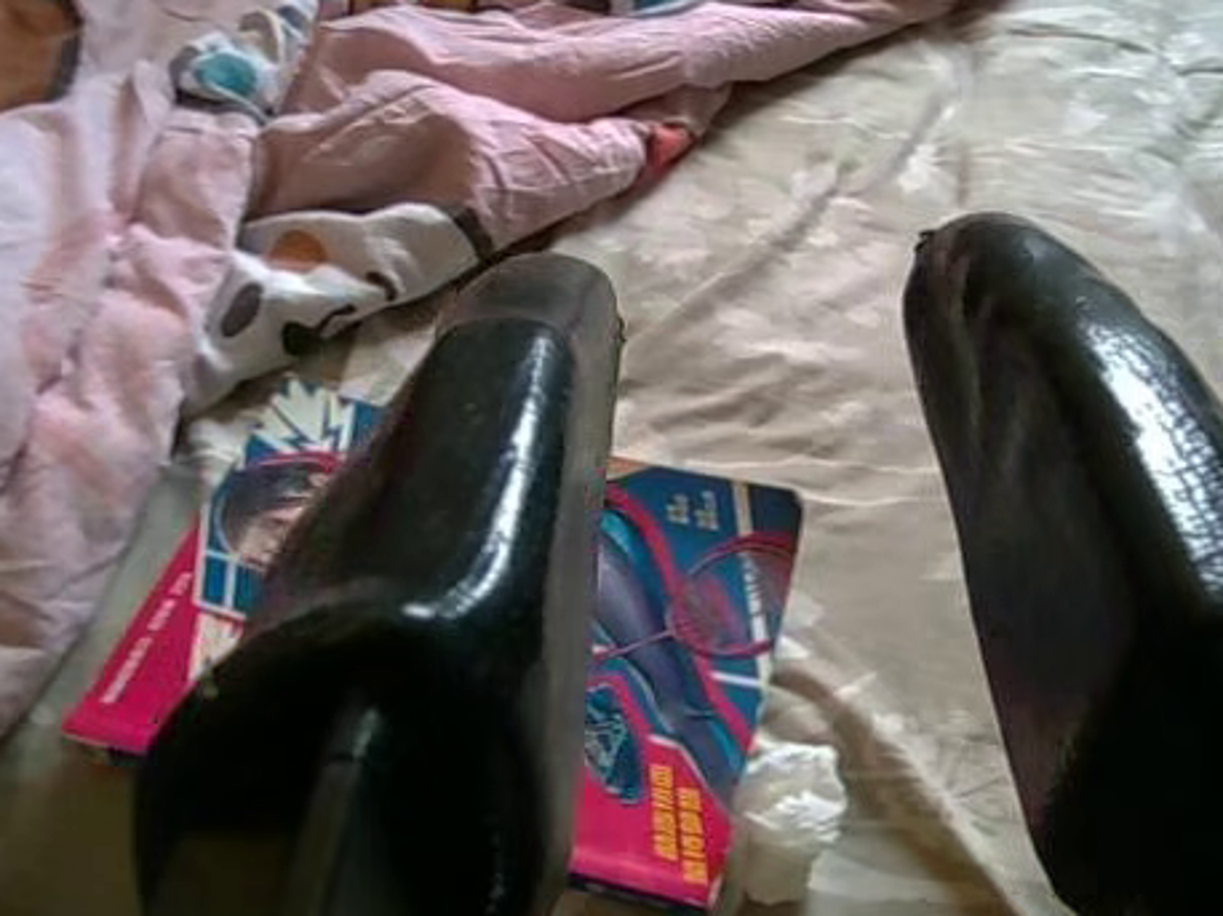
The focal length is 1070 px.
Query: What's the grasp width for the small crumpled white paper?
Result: I'd estimate 3.1 centimeters.
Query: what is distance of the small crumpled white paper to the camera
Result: 31.0 centimeters from the camera.
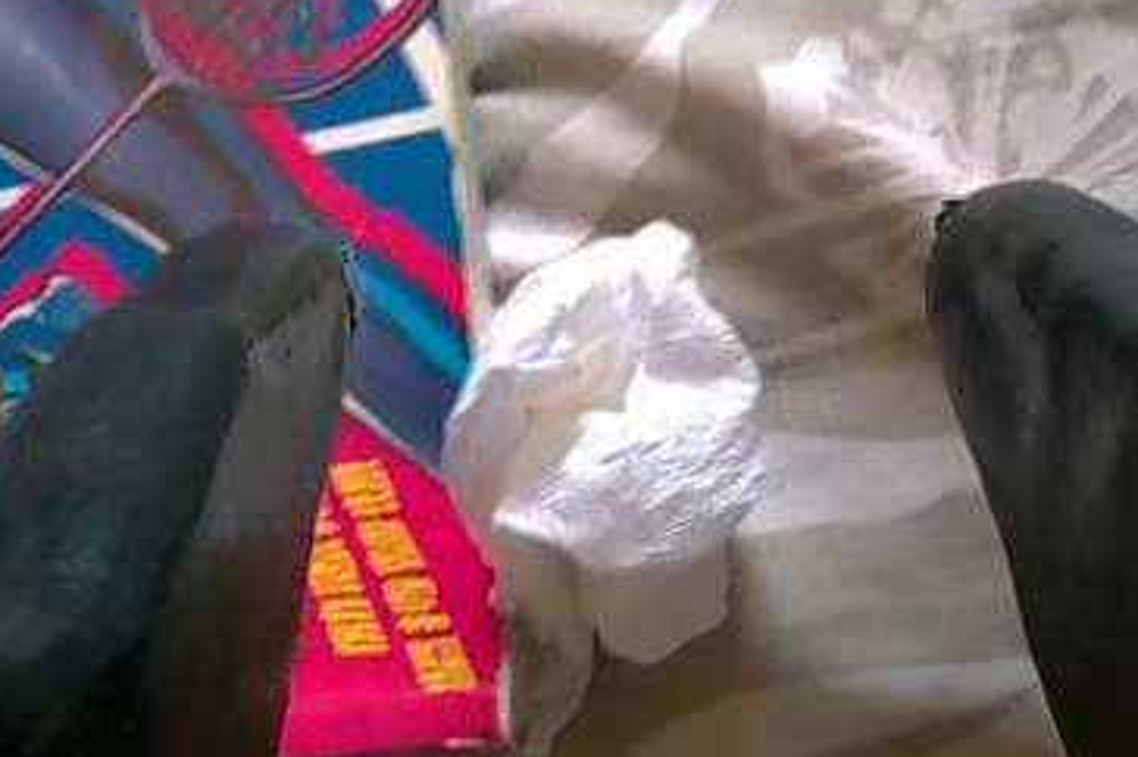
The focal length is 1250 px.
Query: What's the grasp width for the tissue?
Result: I'd estimate 3.0 centimeters.
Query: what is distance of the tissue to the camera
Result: 12.7 centimeters from the camera.
